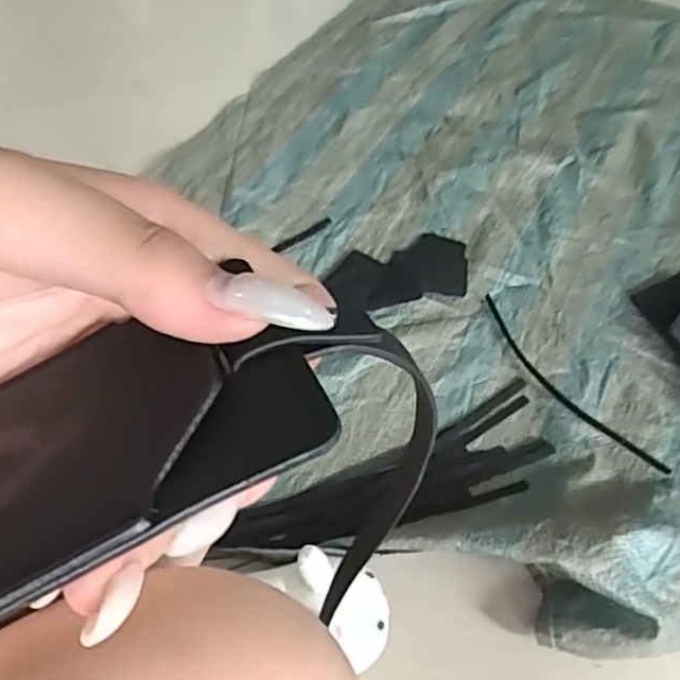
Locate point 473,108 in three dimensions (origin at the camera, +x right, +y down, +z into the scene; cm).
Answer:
(22.9, -39.7, 113.7)

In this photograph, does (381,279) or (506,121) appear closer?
(381,279)

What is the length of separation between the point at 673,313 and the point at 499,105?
0.500 metres

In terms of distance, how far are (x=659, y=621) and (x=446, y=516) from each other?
206 millimetres

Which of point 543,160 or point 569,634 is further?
point 543,160

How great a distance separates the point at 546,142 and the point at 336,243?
0.427 metres

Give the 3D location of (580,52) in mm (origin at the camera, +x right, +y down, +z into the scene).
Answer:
(460, -549, 1266)

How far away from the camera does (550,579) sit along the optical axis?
2.125 ft

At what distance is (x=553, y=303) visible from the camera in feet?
2.864

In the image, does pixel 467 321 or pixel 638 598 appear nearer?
pixel 638 598

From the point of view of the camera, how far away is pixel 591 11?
4.510 ft

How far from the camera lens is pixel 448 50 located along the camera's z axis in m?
1.250

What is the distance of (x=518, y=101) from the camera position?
1168 millimetres

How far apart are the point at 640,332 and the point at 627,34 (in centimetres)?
78.0

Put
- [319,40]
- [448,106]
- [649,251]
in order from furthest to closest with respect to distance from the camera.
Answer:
[319,40] → [448,106] → [649,251]

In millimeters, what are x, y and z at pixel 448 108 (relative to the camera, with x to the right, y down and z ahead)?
(182, -390, 1117)

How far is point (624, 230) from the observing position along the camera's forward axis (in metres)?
0.984

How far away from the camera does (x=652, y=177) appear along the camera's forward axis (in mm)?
1048

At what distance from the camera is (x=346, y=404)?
769 mm

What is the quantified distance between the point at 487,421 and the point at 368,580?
257mm

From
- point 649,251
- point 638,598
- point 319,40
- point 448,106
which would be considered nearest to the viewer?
point 638,598

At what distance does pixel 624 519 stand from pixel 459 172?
0.582 m

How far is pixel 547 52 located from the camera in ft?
4.144
